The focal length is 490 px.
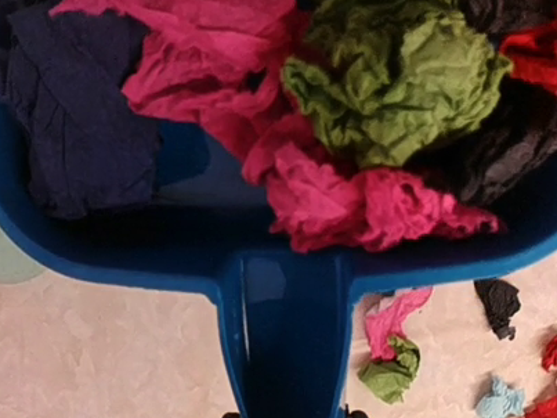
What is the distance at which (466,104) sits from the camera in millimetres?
63

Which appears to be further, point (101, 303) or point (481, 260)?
point (101, 303)

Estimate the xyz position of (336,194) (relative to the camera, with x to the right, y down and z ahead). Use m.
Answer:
(0.009, -0.002, 0.072)

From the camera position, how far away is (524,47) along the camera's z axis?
63 mm

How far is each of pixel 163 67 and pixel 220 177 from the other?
0.026 meters

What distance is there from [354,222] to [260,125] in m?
0.022

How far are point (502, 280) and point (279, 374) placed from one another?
378 millimetres

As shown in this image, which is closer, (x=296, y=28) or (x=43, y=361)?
(x=296, y=28)

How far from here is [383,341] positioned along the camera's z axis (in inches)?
14.13

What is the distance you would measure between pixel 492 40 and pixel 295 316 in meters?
0.052

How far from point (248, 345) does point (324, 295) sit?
0.049ft

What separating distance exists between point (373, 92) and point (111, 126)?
4.5cm

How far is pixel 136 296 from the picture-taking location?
13.91 inches

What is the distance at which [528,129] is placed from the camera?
68mm

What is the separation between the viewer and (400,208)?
2.75 inches

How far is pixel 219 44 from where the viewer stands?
7.3 cm

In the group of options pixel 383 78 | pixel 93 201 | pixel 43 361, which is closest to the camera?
pixel 383 78

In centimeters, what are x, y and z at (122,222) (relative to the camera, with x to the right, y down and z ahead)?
(-3.1, 0.3, 9.4)

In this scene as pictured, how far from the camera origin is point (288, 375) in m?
0.079

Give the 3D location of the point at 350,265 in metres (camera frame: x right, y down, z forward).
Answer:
(0.011, 0.008, 0.072)

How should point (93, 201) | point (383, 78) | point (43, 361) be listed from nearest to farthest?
point (383, 78)
point (93, 201)
point (43, 361)

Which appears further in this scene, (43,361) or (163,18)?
(43,361)

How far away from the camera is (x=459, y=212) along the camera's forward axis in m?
0.073
